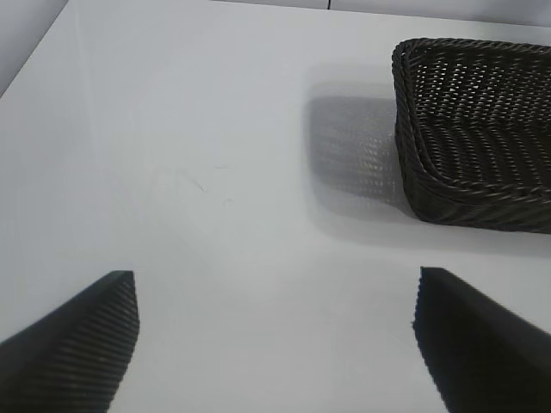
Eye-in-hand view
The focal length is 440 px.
Which one is less deep in the scene, the spot at pixel 279,329 or the spot at pixel 535,384? -> spot at pixel 535,384
Need depth of the spot at pixel 79,26 from the camera. Report lengths in centimeters. -> 59.3
Give me the range from the camera to the spot at pixel 190,231. Report lengths in centimeters. -> 40.7
Need to know the nearer one: the spot at pixel 136,119 or the spot at pixel 377,264. -> spot at pixel 377,264
Tell me the distance between the camera and the spot at pixel 90,191. Report lengths in centimeters. -> 42.6
